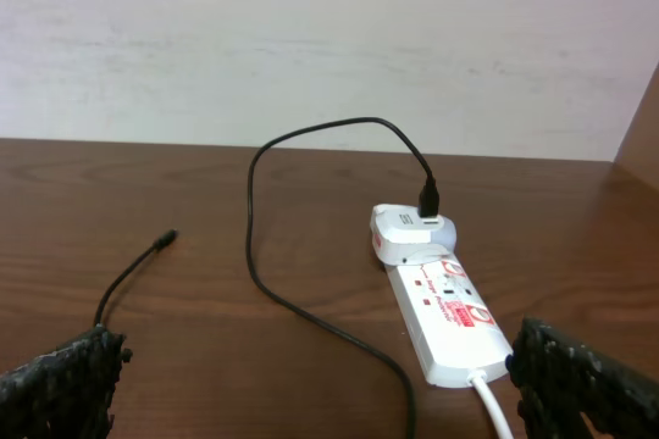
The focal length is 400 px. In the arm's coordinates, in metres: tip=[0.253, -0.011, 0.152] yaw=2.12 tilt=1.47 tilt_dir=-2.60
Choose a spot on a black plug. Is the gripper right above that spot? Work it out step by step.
Black plug: at (430, 196)
Going straight down, the gripper lands: below the picture
Offset right in the picture ≈ 0.109 m
Offset up in the picture ≈ 0.239 m
Picture right, in the arm's axes = (cos(yaw), sin(yaw)) = (cos(2.12), sin(2.12)) = (-0.522, 0.853)
Picture up, in the arm's axes = (-sin(yaw), cos(yaw)) = (-0.853, -0.522)
Move = offset right * picture right + offset up * picture up = 0.109 * (-0.522, 0.853) + 0.239 * (-0.853, -0.522) = (-0.261, -0.032) m
Target = tip + move = (0.253, -0.011) + (-0.261, -0.032) = (-0.008, -0.043) m
Distance to move = sqrt((-0.261)^2 + (-0.032)^2) = 0.263 m
Lined up (within 0.02 m)? 0.263 >= 0.02, so no
